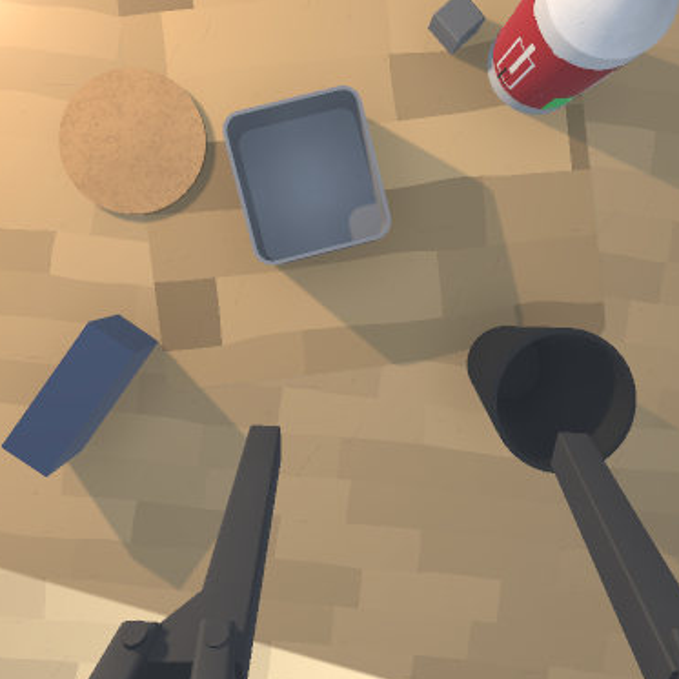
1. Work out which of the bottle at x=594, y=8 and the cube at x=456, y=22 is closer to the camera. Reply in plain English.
The bottle sits closer.
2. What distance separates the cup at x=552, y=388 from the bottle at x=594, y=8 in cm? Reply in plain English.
Estimated: 22.6cm.
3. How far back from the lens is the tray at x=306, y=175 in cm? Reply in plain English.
It's roughly 36.7cm from the lens.
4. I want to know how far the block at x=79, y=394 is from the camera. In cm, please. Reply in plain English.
I'd say 34.4cm.
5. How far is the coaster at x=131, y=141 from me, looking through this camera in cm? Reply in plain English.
It's 36.2cm away.
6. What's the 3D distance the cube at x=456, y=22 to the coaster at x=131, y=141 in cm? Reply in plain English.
My estimate is 22.8cm.
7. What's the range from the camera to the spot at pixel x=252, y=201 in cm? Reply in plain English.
36.6cm or so.
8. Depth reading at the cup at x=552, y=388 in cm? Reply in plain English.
I'd estimate 36.7cm.
